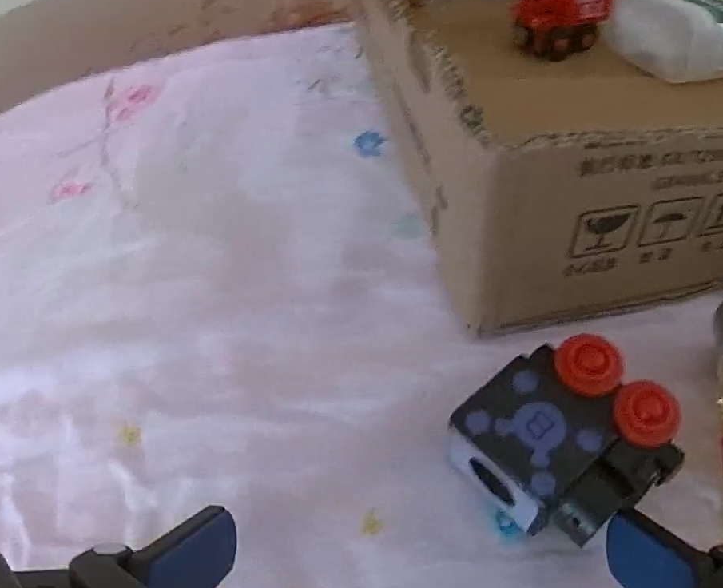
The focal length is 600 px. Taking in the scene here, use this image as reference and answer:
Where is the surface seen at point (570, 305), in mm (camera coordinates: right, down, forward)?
(67, 3, 184)

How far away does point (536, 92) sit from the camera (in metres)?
0.26

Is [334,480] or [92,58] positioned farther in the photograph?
[92,58]

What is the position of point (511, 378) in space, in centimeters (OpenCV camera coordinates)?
(3.8, 2.1, 14.7)

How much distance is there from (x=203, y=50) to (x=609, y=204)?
0.27m

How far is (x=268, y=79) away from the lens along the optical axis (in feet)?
1.00

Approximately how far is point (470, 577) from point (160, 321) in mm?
132

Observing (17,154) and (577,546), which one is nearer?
(577,546)

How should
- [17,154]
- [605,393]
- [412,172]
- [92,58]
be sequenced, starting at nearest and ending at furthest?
[605,393]
[412,172]
[17,154]
[92,58]

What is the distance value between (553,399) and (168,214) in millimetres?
171

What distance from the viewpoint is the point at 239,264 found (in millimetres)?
216

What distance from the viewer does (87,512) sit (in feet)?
0.52

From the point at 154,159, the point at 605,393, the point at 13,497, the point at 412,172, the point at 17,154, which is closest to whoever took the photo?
the point at 605,393

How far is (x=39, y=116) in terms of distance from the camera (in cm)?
31.1

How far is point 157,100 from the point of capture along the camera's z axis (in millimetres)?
302

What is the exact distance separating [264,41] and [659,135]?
26.3cm

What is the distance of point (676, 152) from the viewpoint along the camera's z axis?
0.14m

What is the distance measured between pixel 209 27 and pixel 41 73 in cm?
13.0

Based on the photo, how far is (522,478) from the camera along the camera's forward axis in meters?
0.13

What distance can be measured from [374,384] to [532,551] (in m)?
0.07

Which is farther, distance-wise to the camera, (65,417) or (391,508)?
(65,417)

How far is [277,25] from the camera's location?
363 millimetres

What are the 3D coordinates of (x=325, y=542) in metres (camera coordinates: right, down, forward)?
(-0.011, 0.066, 0.150)
